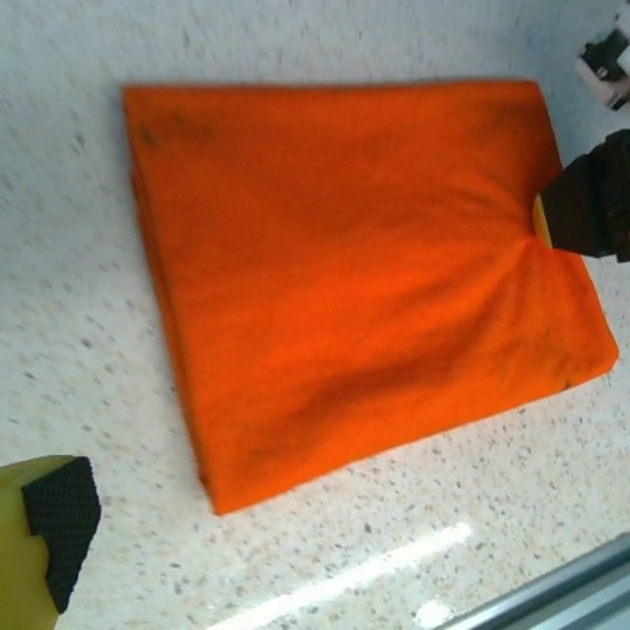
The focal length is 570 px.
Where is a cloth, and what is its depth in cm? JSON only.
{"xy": [363, 298], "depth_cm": 32.1}
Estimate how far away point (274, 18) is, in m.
0.348
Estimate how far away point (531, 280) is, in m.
0.368
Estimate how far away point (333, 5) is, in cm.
36.7
